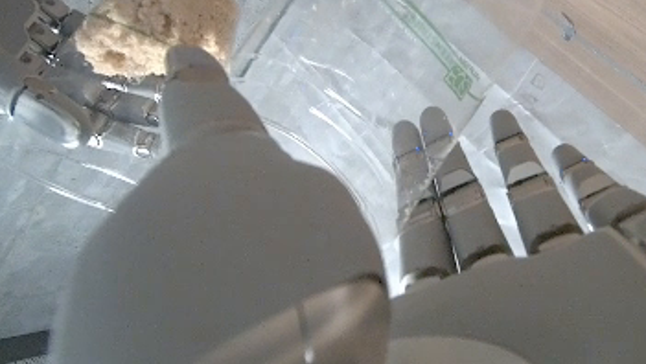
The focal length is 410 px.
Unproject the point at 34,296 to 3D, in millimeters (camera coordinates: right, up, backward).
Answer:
(-824, -306, -1478)

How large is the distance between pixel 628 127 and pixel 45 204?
136.3cm

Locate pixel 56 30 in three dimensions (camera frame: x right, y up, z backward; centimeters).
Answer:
(-17.3, 9.6, -32.0)

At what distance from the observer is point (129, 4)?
24.4 centimetres

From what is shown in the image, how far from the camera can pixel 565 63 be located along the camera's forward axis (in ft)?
1.565

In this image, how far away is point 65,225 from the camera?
1.343 meters

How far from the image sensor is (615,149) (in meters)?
0.526

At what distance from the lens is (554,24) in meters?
0.366

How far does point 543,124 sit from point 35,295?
151.7 centimetres

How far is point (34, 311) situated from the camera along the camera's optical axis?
152.4 cm

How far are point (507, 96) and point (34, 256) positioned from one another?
1.337 meters

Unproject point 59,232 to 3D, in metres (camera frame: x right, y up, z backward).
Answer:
(-0.701, -0.122, -1.353)

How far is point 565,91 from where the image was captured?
57.8 cm

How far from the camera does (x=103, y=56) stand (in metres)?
0.256

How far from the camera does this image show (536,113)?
1.989 feet
